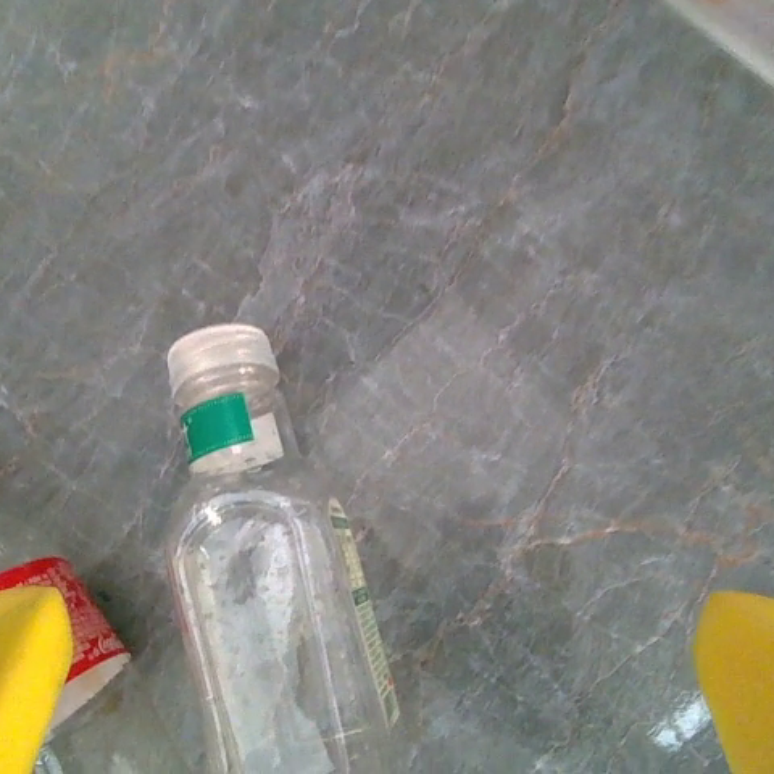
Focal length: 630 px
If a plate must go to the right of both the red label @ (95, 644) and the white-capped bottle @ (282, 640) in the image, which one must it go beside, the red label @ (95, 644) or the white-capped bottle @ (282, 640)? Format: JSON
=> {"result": "the white-capped bottle"}
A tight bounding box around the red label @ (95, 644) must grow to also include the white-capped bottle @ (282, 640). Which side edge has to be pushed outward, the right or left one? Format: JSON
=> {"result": "right"}
